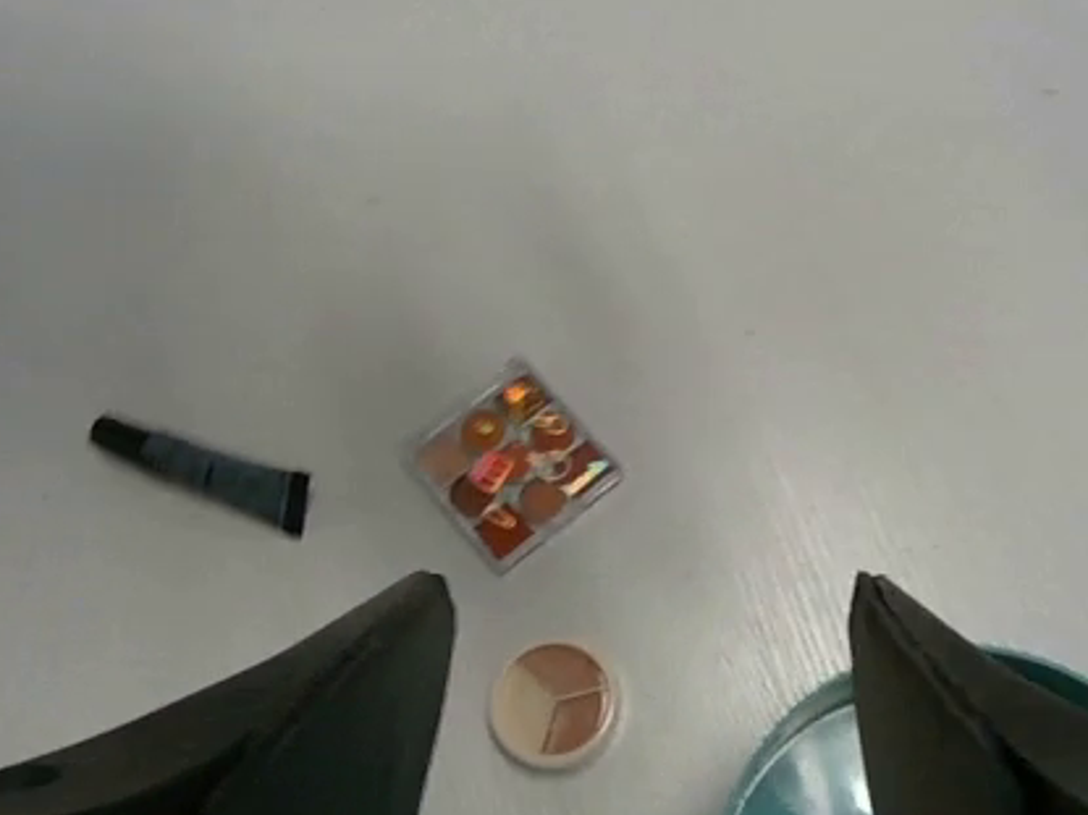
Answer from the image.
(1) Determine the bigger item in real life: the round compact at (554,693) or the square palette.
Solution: square palette
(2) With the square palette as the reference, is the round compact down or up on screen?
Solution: down
